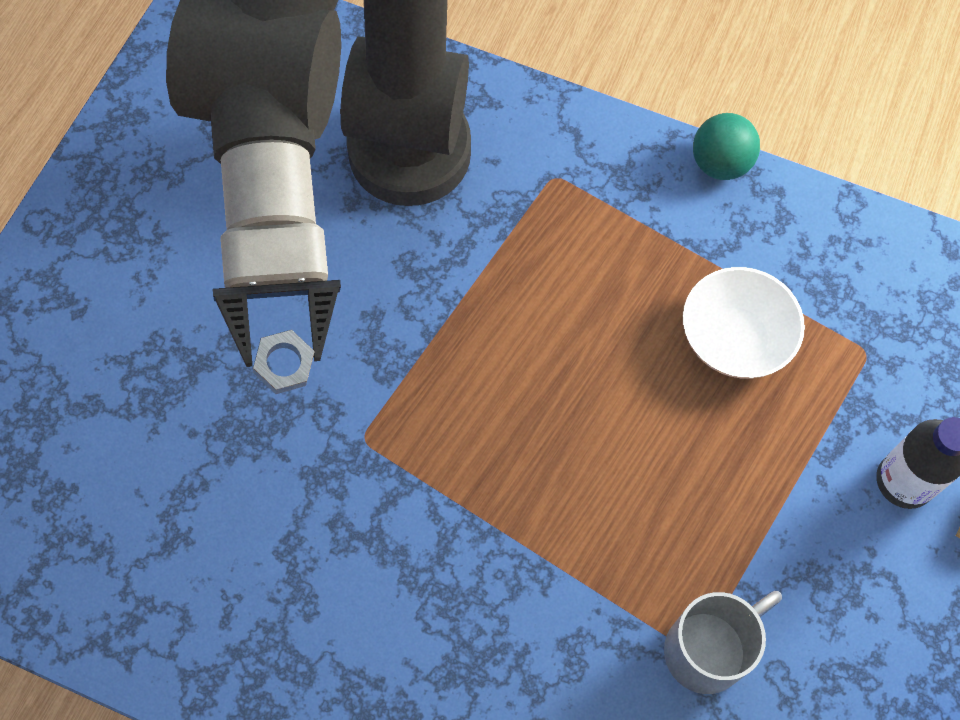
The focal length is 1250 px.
Of the mug at (x=717, y=641) and the spot at pixel (x=344, y=47), the one farther from the camera is the spot at pixel (x=344, y=47).
Seen from the camera, the bottle at (x=921, y=464) lies at a depth of 3.5 feet.
The spot at pixel (x=785, y=341) is more remote from the camera than the nut at (x=283, y=342) by 1.0 feet.
